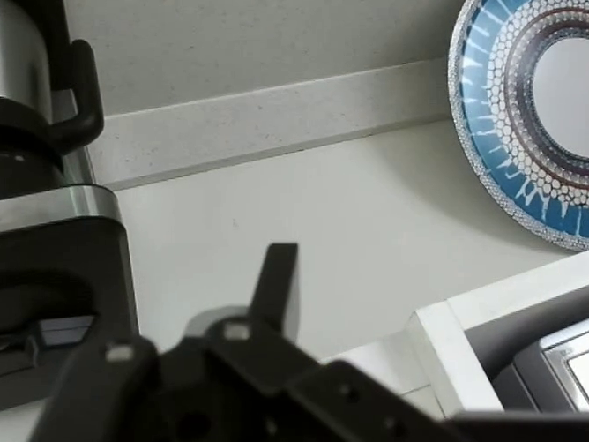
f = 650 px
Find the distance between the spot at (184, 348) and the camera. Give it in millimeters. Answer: Close to 121 millimeters.
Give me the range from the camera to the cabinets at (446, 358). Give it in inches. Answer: About 12 inches from the camera.
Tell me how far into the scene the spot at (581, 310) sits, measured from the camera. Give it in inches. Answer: That's 14 inches.
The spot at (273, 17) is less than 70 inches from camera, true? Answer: yes
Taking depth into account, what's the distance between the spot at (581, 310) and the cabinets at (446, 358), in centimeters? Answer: I get 10 centimeters.
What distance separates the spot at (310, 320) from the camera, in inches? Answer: Estimated at 29 inches.
